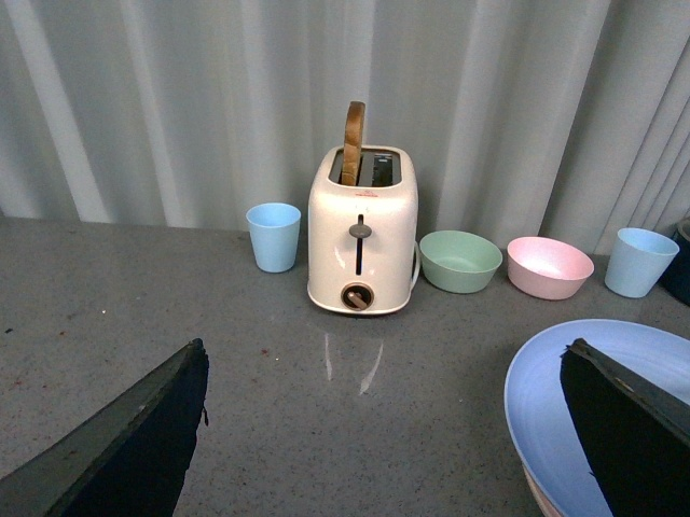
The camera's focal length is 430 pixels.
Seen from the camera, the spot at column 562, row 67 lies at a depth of 0.563 metres.
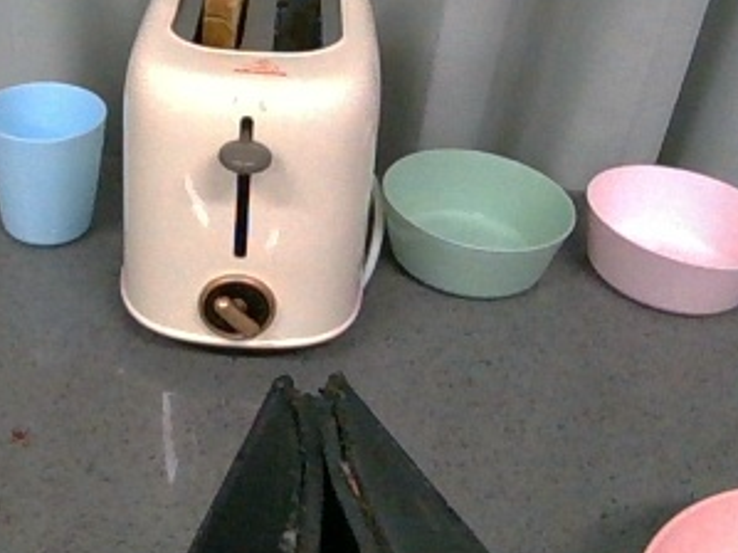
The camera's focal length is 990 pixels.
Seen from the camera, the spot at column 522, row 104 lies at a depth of 0.747 metres.
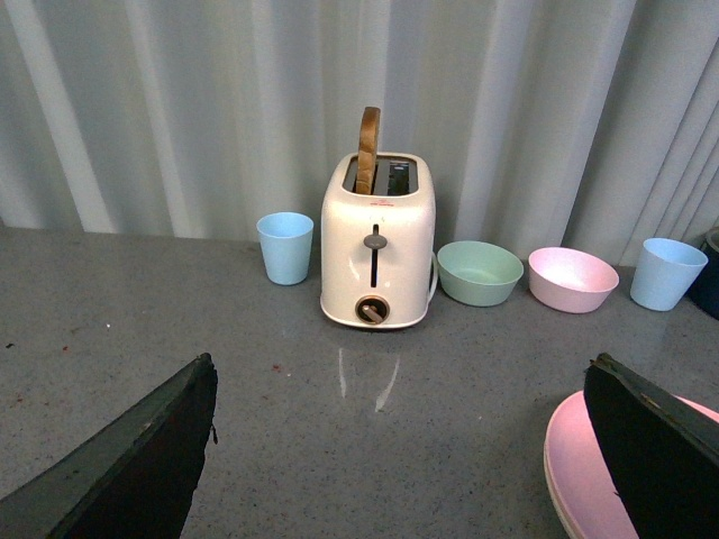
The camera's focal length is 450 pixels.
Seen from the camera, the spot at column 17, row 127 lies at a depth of 0.706 metres.
